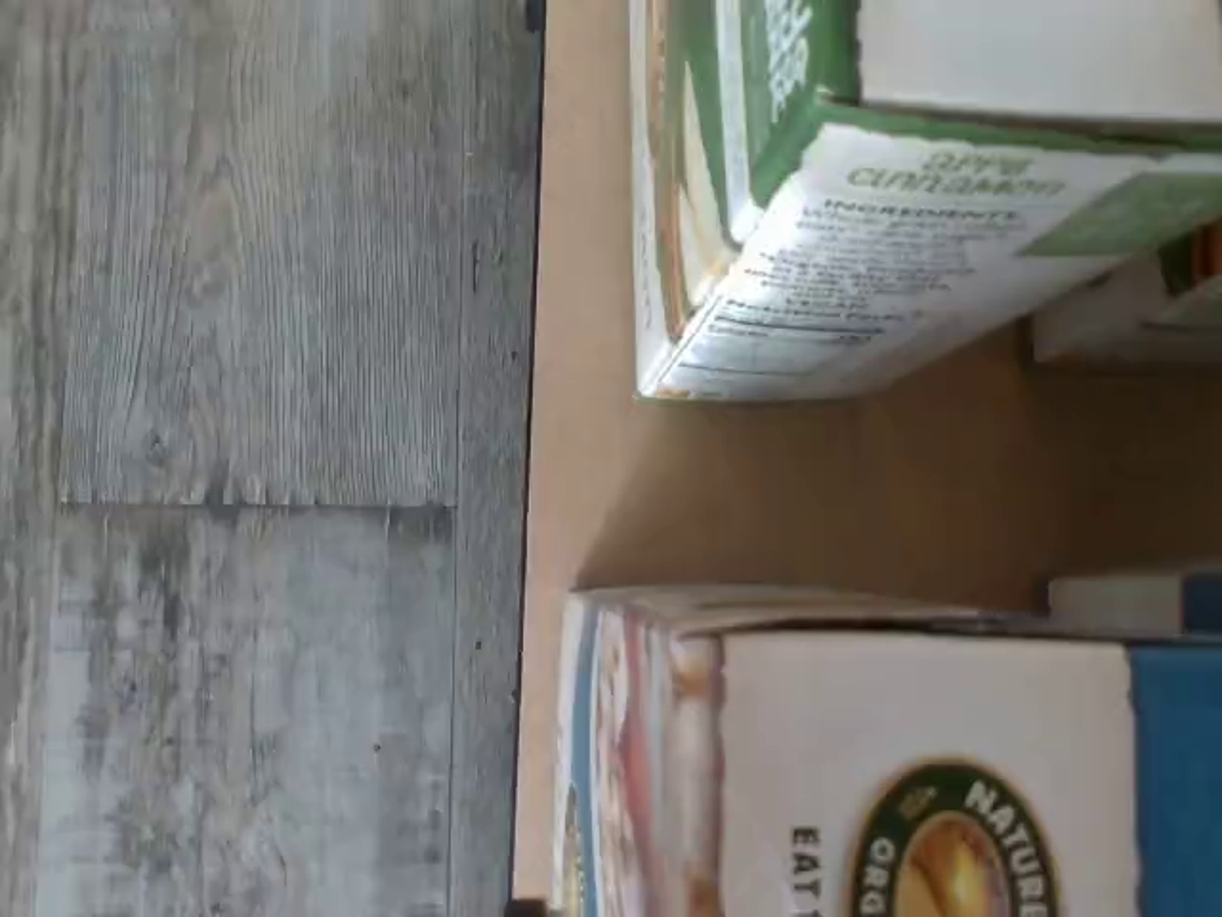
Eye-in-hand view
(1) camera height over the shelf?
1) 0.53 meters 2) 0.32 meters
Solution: 2
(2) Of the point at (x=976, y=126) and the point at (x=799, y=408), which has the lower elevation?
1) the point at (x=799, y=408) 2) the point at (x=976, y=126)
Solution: 1
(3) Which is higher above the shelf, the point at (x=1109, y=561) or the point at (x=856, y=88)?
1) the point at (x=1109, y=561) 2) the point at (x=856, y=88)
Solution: 2
